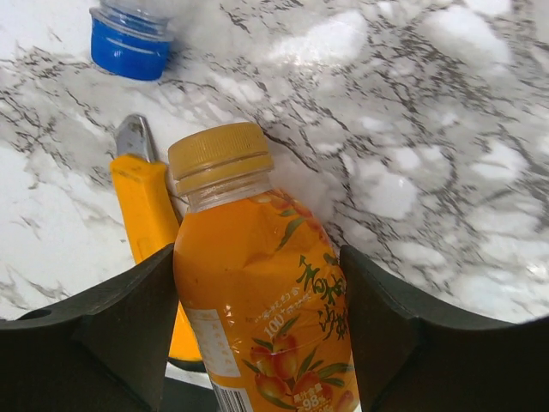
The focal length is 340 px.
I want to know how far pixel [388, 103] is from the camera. Approx. 14.1 cm
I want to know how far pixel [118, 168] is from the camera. Approx. 16.6 cm
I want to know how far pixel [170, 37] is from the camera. Approx. 14.6 cm
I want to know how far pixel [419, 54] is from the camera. Approx. 13.2 cm
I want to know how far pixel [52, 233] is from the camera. Approx. 21.4 cm
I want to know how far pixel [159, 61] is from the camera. Approx. 14.3 cm
